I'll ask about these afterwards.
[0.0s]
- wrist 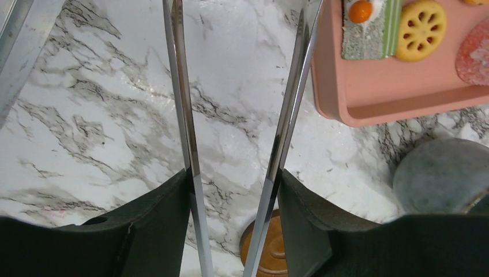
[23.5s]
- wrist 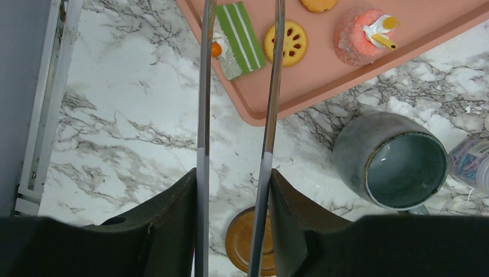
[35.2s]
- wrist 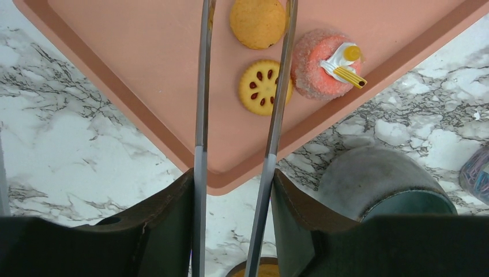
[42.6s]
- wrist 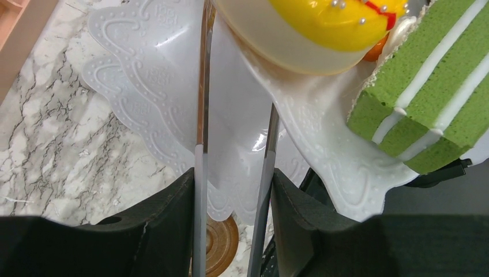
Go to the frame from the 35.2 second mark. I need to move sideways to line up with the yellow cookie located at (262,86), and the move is 0.021m right.
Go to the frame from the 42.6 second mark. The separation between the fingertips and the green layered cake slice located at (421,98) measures 0.101m.
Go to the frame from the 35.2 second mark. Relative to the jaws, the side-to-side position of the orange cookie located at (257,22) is 0.016m right.
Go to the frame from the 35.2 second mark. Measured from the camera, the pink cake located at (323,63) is 0.179m away.
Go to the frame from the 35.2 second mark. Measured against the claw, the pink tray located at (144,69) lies left.
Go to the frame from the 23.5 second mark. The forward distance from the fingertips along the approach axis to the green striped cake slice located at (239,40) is 0.136m.
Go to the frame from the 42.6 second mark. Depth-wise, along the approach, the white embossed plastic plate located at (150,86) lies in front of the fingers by 0.067m.
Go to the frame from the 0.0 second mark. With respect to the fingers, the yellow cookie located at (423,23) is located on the right.
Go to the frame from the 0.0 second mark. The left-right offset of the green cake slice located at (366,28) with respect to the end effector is 0.085m right.
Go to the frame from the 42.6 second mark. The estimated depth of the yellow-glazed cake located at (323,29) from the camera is 0.062m.
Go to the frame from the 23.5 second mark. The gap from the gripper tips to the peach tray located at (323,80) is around 0.175m.
